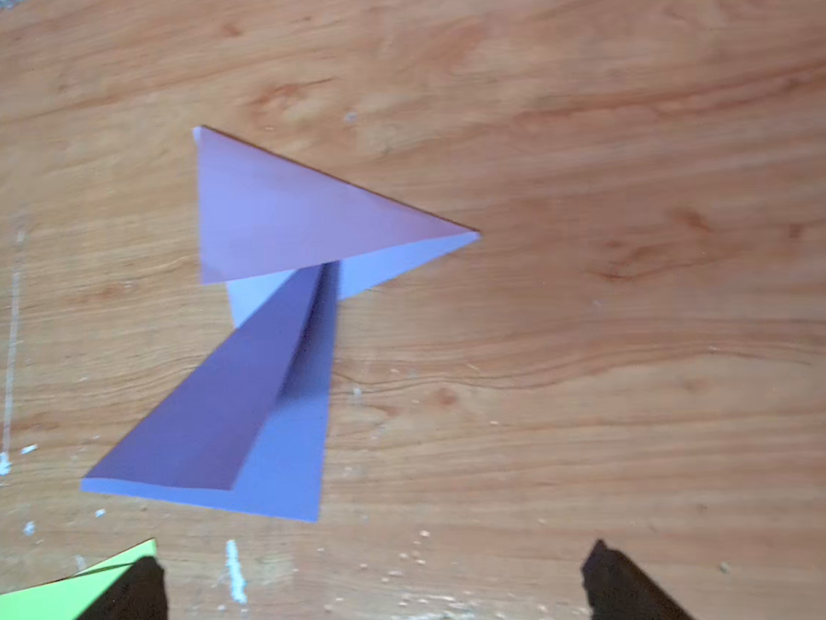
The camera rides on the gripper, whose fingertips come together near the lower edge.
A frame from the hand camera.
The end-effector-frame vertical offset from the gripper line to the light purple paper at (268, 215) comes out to 0.6 centimeters up.
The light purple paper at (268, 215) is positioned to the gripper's left.
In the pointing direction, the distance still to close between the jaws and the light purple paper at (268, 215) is 20.1 centimeters.
